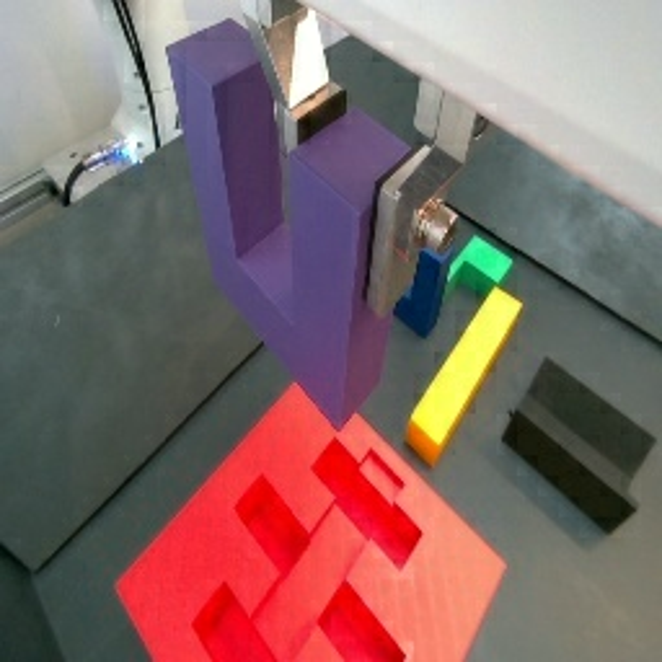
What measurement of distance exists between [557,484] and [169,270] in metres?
0.451

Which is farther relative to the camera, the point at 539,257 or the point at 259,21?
the point at 539,257

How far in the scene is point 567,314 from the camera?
545 mm

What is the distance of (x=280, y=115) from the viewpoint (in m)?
0.132

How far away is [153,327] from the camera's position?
1.442ft

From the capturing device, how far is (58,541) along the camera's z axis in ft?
1.272

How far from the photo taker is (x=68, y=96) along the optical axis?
76.6 cm

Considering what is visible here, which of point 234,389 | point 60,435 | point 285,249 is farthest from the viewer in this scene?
point 234,389

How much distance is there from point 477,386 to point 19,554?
477mm

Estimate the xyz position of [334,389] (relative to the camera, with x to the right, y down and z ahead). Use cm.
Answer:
(0.5, 1.8, 17.4)

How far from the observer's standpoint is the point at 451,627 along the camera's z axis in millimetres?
313

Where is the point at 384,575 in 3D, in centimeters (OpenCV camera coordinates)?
(5.0, 14.9, 33.2)

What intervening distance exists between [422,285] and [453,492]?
0.179 m

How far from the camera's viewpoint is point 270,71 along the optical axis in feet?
0.401

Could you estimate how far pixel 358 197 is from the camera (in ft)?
0.388

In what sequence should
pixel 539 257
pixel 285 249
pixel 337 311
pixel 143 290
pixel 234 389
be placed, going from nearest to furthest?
pixel 337 311, pixel 285 249, pixel 143 290, pixel 234 389, pixel 539 257

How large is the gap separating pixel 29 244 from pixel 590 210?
672 millimetres

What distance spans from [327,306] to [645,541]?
0.432m

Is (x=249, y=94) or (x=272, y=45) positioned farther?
(x=249, y=94)

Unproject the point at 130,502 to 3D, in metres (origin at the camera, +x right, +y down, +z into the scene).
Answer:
(-0.200, 0.132, 0.417)

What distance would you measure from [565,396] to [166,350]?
447 millimetres

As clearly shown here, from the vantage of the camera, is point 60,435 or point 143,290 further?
point 143,290

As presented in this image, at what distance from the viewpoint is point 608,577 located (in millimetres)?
381
